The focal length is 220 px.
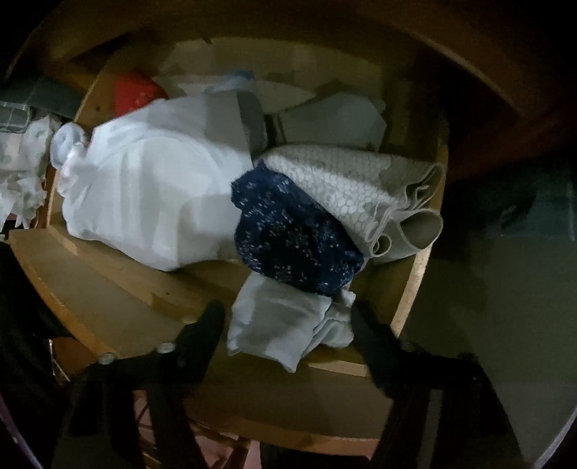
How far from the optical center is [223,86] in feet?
0.482

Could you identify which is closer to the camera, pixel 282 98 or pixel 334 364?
pixel 334 364

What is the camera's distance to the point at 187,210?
0.158m

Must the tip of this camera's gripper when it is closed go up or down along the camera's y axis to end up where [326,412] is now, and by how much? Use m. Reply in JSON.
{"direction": "down", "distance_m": 0.048}

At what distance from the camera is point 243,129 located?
0.461 ft

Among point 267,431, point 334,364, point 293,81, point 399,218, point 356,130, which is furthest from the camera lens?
point 293,81

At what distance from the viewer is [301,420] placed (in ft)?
0.260

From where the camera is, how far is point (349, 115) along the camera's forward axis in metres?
0.150

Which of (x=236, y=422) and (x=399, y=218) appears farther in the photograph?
(x=399, y=218)

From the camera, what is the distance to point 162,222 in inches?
6.28

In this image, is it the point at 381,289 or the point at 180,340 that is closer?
the point at 180,340

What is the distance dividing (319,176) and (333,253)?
0.147 ft

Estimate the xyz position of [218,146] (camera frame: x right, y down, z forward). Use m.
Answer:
(-0.049, -0.070, 0.142)

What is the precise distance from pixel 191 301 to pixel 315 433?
0.406 feet

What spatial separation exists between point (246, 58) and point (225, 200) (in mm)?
180

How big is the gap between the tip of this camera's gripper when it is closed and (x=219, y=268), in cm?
9.1

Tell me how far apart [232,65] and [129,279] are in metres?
0.241

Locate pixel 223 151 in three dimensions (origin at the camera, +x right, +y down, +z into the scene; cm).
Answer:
(-4.6, -6.7, 14.4)

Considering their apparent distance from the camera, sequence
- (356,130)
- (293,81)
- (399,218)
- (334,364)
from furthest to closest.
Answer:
(293,81) > (356,130) > (334,364) > (399,218)

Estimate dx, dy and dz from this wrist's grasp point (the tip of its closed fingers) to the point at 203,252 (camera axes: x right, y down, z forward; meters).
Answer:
(-0.069, -0.030, 0.041)

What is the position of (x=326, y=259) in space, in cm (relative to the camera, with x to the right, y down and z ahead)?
(2.2, 0.8, 12.3)

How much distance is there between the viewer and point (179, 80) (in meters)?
0.188

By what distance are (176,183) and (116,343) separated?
12.0 cm

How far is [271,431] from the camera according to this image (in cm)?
7.0

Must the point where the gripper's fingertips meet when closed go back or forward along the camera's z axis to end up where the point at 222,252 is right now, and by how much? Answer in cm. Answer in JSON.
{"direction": "forward", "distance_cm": 4.7}

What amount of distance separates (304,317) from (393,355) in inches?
2.16

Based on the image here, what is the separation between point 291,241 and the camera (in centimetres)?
12.4
